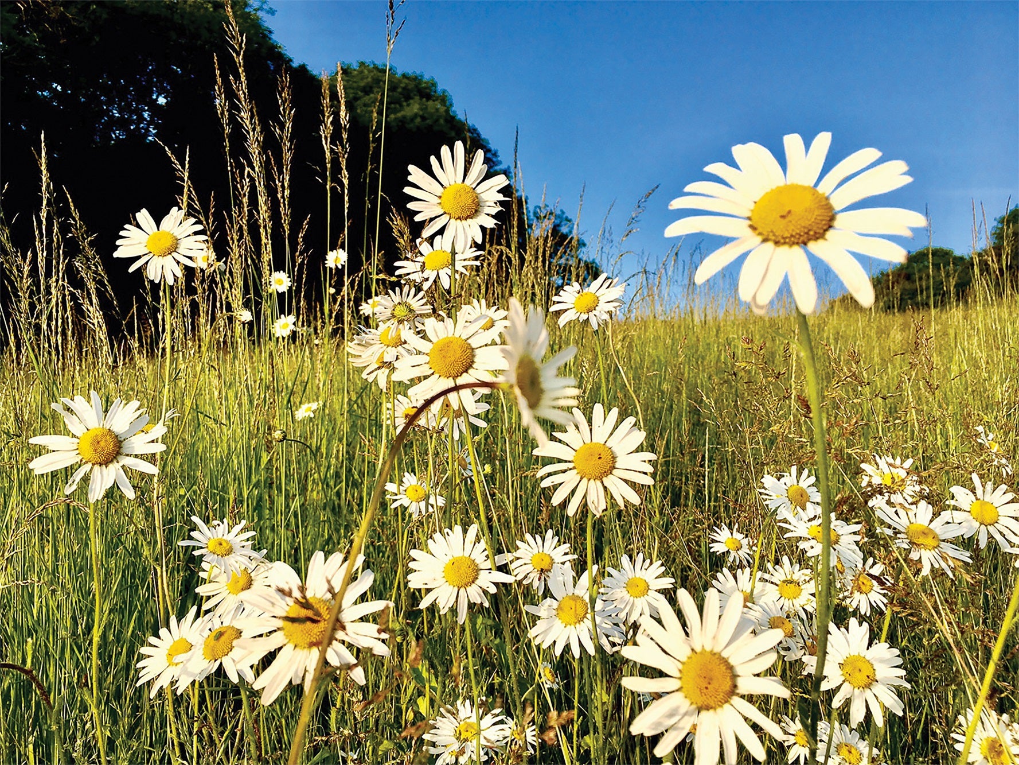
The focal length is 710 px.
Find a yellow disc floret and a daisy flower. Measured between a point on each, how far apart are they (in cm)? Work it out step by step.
Yellow disc floret: at (792, 215), depth ≈ 15.0 cm
Daisy flower: at (796, 218), depth ≈ 15.0 cm
Gap in the image plane ≈ 0.1 cm
Depth gap = 15.0 - 15.0 = 0.0 cm
Straight-line distance = √(gap in the image plane² + depth gap²) = √(0.1² + 0.0²) = 0.1 cm
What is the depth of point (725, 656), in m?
0.143
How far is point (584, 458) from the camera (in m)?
0.223
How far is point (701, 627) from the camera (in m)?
0.146
